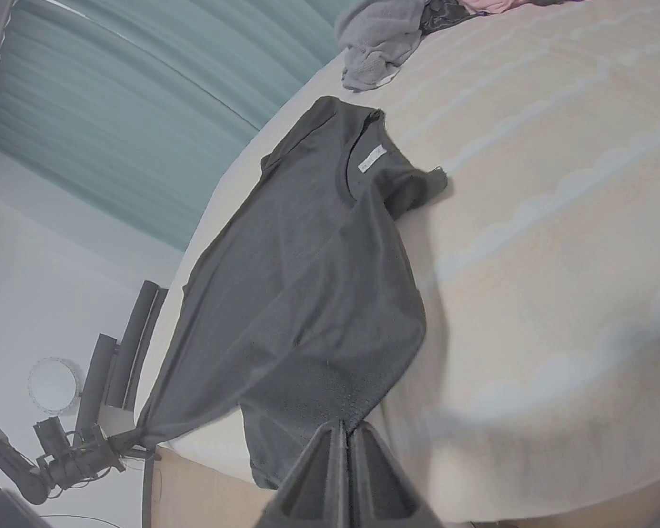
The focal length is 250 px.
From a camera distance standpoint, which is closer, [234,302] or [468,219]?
[468,219]

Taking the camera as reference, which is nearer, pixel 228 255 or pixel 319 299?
pixel 319 299

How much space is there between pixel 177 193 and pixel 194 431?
7.211 ft

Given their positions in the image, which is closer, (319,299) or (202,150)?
(319,299)

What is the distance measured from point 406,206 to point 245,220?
35.0 centimetres

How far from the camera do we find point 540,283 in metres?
0.089

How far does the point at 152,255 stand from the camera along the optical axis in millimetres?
2264

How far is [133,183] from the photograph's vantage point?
5.901 ft

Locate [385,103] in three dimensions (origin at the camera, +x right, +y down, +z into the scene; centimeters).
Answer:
(7.1, -21.2, 29.4)

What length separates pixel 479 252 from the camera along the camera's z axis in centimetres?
12.0

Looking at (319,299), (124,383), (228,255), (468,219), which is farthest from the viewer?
(124,383)

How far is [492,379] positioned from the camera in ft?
0.284

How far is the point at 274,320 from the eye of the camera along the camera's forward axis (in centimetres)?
20.8

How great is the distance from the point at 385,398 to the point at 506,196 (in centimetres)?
13.1

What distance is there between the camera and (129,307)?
6.345ft

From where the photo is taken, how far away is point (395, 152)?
0.716ft

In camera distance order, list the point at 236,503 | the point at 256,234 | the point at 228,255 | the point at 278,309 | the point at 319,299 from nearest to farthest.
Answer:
1. the point at 319,299
2. the point at 278,309
3. the point at 256,234
4. the point at 228,255
5. the point at 236,503

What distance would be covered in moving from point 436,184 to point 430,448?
0.517ft

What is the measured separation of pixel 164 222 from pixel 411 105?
2.601 m

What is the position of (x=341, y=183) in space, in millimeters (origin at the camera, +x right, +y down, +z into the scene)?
(11, -83, 253)

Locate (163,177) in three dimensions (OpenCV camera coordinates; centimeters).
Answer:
(-137.7, -74.6, 180.8)

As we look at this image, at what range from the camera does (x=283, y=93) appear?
139.8 cm
